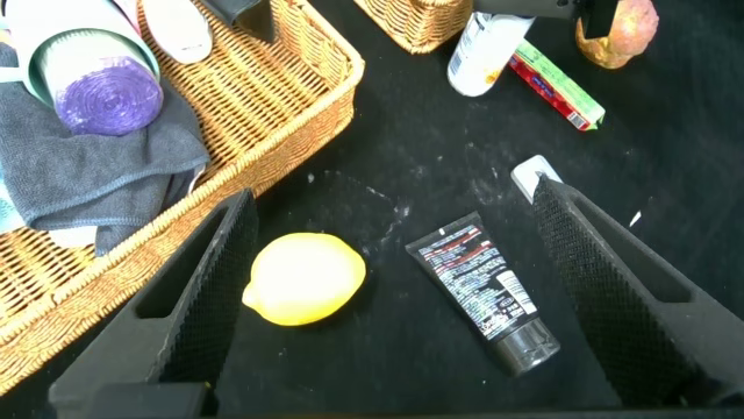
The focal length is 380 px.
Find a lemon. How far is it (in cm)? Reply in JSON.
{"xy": [303, 277], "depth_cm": 25.5}
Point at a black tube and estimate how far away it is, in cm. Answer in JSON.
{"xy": [483, 289], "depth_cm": 29.4}
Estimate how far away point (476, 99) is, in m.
0.40
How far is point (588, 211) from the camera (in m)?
0.10
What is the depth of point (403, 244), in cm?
32.9
